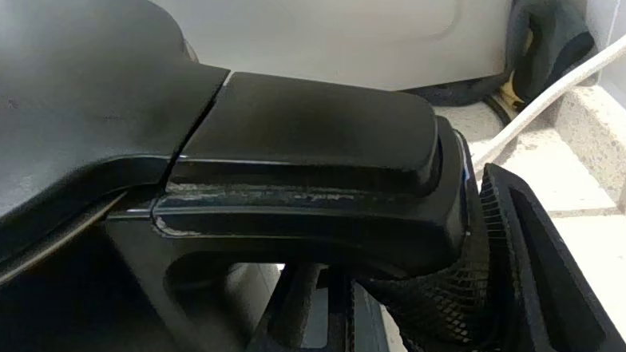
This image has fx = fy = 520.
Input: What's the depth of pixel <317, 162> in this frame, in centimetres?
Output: 7.5 centimetres
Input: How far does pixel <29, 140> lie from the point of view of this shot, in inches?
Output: 3.4 inches
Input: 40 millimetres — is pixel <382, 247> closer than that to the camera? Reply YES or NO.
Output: NO
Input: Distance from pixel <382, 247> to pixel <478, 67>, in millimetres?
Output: 302 millimetres
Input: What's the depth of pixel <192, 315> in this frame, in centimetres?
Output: 10.0 centimetres
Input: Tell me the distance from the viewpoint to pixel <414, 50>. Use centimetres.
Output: 33.6 centimetres
